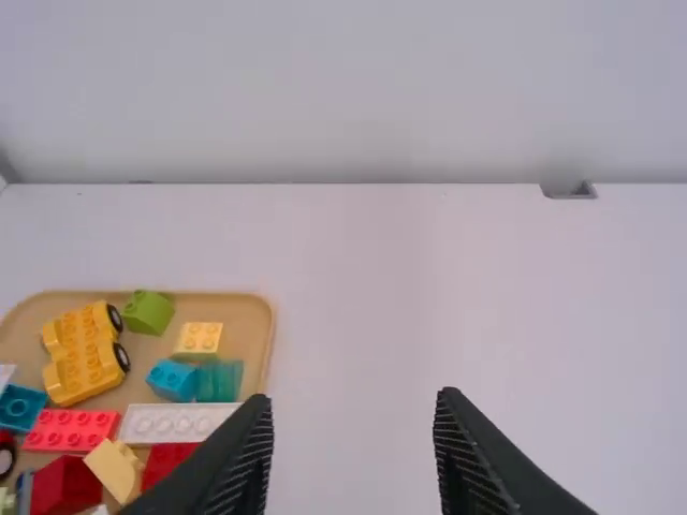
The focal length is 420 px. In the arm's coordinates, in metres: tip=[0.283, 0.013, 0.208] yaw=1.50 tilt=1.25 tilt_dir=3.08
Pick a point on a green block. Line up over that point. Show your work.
Green block: at (147, 311)
Spot straight below the gripper: below the image
Error right in the image ≈ -0.200 m
Error up in the image ≈ 0.204 m
Image right, in the arm's axes = (cos(yaw), sin(yaw)) = (cos(1.50), sin(1.50)) = (0.071, 0.997)
Image up, in the arm's axes = (-sin(yaw), cos(yaw)) = (-0.997, 0.071)
Move = error right × image right + error up × image up = -0.200 × (0.071, 0.997) + 0.204 × (-0.997, 0.071) = (-0.218, -0.185) m
Goal = tip + move = (0.283, 0.013) + (-0.218, -0.185) = (0.065, -0.172) m
Length of the move = √((-0.218)² + (-0.185)²) = 0.286 m
Lined up before moving (within 0.02 m)? 0.286 ≥ 0.02, so no
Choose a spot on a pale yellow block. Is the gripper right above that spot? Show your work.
Pale yellow block: at (116, 469)
Spot straight below the gripper: below the image
Error right in the image ≈ -0.171 m
Error up in the image ≈ 0.061 m
Image right, in the arm's axes = (cos(yaw), sin(yaw)) = (cos(1.50), sin(1.50)) = (0.071, 0.997)
Image up, in the arm's axes = (-sin(yaw), cos(yaw)) = (-0.997, 0.071)
Move = error right × image right + error up × image up = -0.171 × (0.071, 0.997) + 0.061 × (-0.997, 0.071) = (-0.073, -0.166) m
Goal = tip + move = (0.283, 0.013) + (-0.073, -0.166) = (0.210, -0.153) m
Length of the move = √((-0.073)² + (-0.166)²) = 0.181 m
Lined up (within 0.02 m)? 0.181 ≥ 0.02, so no
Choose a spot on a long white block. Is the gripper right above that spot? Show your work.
Long white block: at (178, 425)
Spot straight below the gripper: below the image
Error right in the image ≈ -0.143 m
Error up in the image ≈ 0.100 m
Image right, in the arm's axes = (cos(yaw), sin(yaw)) = (cos(1.50), sin(1.50)) = (0.071, 0.997)
Image up, in the arm's axes = (-sin(yaw), cos(yaw)) = (-0.997, 0.071)
Move = error right × image right + error up × image up = -0.143 × (0.071, 0.997) + 0.100 × (-0.997, 0.071) = (-0.110, -0.135) m
Goal = tip + move = (0.283, 0.013) + (-0.110, -0.135) = (0.173, -0.122) m
Length of the move = √((-0.110)² + (-0.135)²) = 0.174 m
Lined up (within 0.02 m)? 0.174 ≥ 0.02, so no
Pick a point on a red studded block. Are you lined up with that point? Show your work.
Red studded block: at (71, 431)
Spot straight below the gripper: below the image
Error right in the image ≈ -0.228 m
Error up in the image ≈ 0.095 m
Image right, in the arm's axes = (cos(yaw), sin(yaw)) = (cos(1.50), sin(1.50)) = (0.071, 0.997)
Image up, in the arm's axes = (-sin(yaw), cos(yaw)) = (-0.997, 0.071)
Move = error right × image right + error up × image up = -0.228 × (0.071, 0.997) + 0.095 × (-0.997, 0.071) = (-0.111, -0.221) m
Goal = tip + move = (0.283, 0.013) + (-0.111, -0.221) = (0.172, -0.208) m
Length of the move = √((-0.111)² + (-0.221)²) = 0.247 m
Lined up (within 0.02 m)? 0.247 ≥ 0.02, so no
